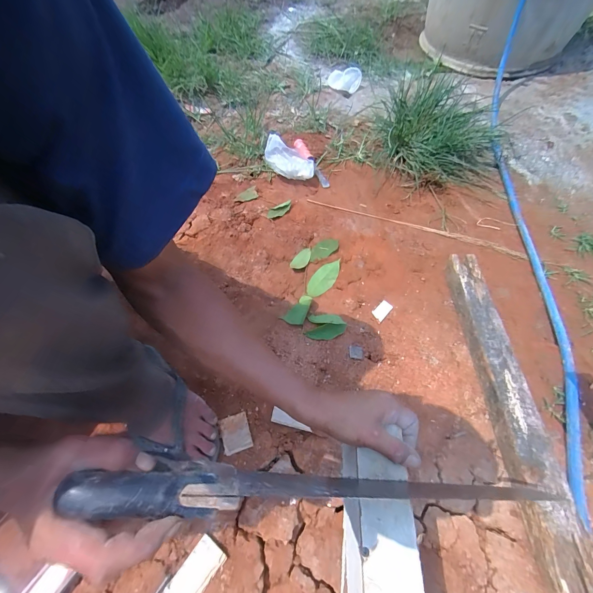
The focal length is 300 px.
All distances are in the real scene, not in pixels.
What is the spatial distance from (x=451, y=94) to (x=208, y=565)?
4.195ft

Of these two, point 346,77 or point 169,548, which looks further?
point 346,77

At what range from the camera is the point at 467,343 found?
0.618m

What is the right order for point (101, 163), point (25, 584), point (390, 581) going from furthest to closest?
point (25, 584) → point (390, 581) → point (101, 163)

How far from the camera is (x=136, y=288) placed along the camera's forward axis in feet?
1.035

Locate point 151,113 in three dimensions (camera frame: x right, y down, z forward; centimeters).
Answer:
(-10.7, -13.4, 22.1)

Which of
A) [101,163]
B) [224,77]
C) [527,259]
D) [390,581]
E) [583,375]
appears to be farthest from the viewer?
[224,77]

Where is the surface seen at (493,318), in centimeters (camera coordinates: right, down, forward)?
(38.7, 4.4, 59.3)

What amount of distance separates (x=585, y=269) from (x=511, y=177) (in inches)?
13.51

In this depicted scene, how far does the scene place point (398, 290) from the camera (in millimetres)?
691

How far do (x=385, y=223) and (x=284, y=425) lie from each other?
0.573 meters

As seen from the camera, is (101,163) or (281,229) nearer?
(101,163)

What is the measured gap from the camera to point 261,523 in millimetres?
459

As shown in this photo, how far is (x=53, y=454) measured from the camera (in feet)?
0.722

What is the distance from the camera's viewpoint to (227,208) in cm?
80.3

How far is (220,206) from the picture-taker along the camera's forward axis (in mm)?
815

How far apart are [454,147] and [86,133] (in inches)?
37.94

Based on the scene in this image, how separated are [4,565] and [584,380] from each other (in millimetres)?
1022

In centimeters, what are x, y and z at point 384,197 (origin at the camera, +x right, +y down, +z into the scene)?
(25.4, -28.6, 86.6)

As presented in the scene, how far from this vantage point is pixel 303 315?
612mm

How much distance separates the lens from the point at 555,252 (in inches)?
30.67

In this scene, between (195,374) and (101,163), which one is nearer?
(101,163)

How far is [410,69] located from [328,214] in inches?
29.23
